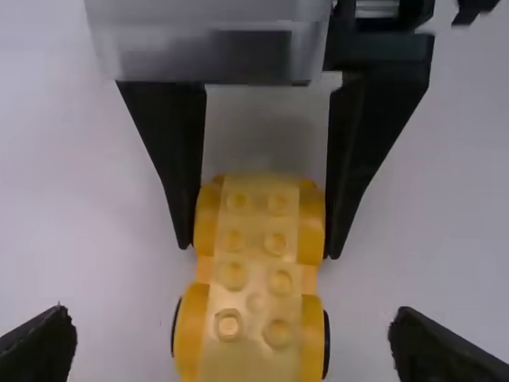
> Where does the car at [255, 278] sit, left or right, with respect to the gripper? Tell me briefly.
To reach the car at [255, 278], the hand has to go right.
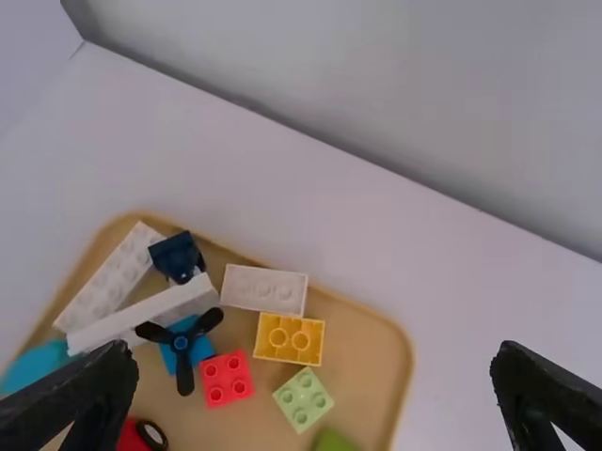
> Where does the yellow brick at [291, 338] sit, left or right, with respect to the gripper? Tell me briefly.
To reach the yellow brick at [291, 338], the hand has to go left.
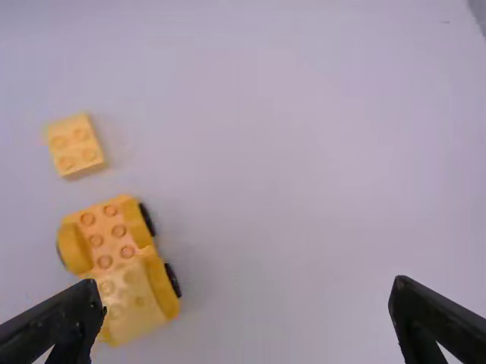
> Where does the car at [121, 265] sit, left or right, with respect to the gripper? Tell me briefly.
To reach the car at [121, 265], the hand has to go left.
